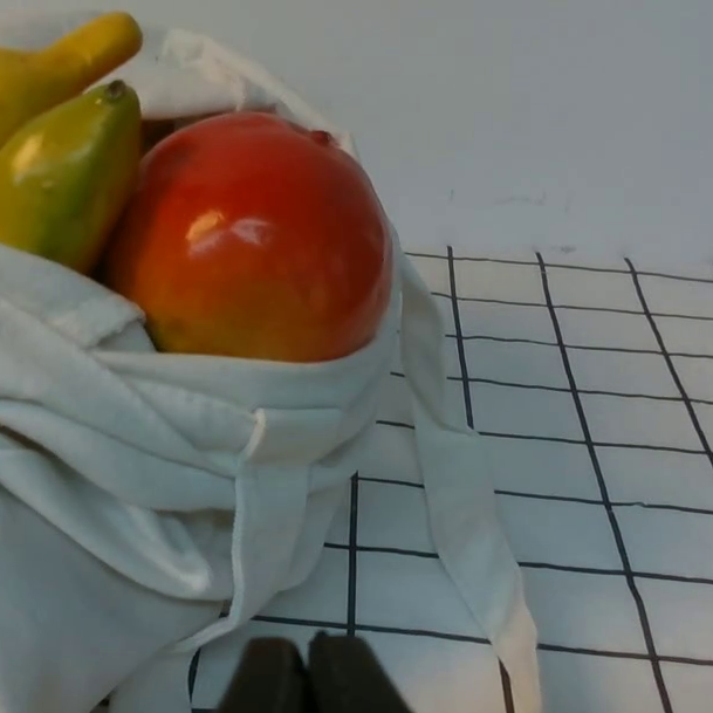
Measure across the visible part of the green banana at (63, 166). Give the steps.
Actual size ≈ 2.7 cm
Edge pixels: (11, 139), (128, 200)
Size in pixels = √((128 - 11)² + (200 - 139)²) = 132 px
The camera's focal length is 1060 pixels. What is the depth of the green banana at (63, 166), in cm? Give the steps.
Depth = focal length × actual size / size in pixels = 1060 × 2.7 / 132 = 21.7 cm
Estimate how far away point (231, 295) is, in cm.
22.7
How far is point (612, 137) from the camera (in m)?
0.52
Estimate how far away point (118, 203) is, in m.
0.23
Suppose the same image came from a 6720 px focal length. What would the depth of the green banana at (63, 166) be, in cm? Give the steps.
Depth = focal length × actual size / size in pixels = 6720 × 2.7 / 132 = 137.5 cm
